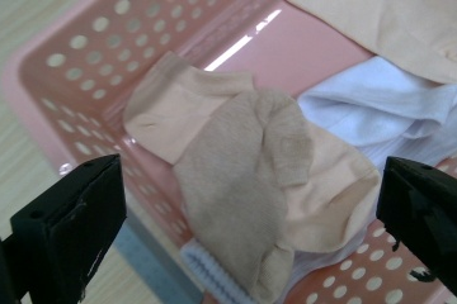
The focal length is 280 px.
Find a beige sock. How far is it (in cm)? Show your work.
Pixel: (246, 156)
Edge pixels: (179, 180), (285, 200)
Span in pixels = √((285 - 179)² + (200 - 180)²) = 108 px
True span ≈ 7.0 cm
Depth = focal length × true span / span in pixels = 280 × 7.0 / 108 = 18.1 cm
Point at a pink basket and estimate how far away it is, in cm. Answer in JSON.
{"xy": [74, 72], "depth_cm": 15.8}
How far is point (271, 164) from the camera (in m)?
0.176
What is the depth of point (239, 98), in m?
0.194
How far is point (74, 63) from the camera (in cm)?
15.4
